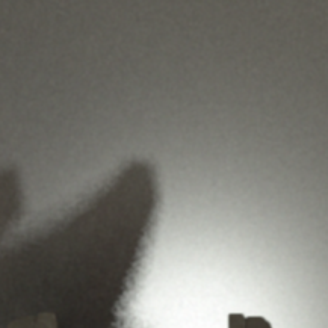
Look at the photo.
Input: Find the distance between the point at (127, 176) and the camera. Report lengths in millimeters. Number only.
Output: 145
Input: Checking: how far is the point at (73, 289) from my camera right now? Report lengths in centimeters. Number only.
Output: 14.5
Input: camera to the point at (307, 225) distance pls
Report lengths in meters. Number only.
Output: 0.148
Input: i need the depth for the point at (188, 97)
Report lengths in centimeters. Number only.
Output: 14.6
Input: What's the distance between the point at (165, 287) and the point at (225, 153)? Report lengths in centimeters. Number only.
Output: 2.5
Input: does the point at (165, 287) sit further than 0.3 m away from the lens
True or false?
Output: False
